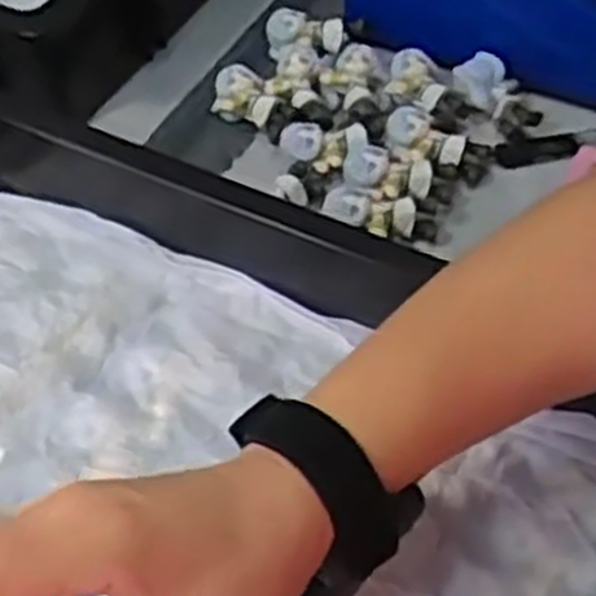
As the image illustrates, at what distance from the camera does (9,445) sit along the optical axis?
1.603ft

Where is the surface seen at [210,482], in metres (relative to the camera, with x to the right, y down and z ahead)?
(-0.027, 0.057, 0.320)

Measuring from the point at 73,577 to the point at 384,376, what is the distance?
13.2 cm

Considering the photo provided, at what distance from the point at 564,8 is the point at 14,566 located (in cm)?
42.1

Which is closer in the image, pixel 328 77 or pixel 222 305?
pixel 222 305

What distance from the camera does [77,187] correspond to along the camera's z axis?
0.537m

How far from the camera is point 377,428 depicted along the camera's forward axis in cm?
35.2

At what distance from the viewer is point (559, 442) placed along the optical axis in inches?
17.66

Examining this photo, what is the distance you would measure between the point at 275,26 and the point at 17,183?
0.599 ft

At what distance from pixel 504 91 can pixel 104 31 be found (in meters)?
0.256

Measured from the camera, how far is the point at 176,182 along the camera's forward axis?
49.2cm

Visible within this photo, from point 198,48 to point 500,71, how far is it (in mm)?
199

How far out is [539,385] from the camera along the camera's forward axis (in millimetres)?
367

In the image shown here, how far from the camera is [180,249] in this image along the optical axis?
1.720 ft

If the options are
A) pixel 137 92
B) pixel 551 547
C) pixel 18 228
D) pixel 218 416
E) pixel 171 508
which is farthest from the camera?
pixel 137 92

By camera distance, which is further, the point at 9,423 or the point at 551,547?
the point at 9,423

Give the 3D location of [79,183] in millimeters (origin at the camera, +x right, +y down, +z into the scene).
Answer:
(-109, -57, 533)

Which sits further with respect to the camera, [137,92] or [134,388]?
[137,92]

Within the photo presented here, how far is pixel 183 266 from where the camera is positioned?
1.723 feet

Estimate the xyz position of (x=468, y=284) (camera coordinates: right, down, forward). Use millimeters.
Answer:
(61, -5, 369)

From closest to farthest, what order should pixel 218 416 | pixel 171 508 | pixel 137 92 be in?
pixel 171 508 < pixel 218 416 < pixel 137 92

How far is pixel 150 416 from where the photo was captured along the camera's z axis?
48.9 centimetres

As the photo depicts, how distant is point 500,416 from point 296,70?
315 millimetres
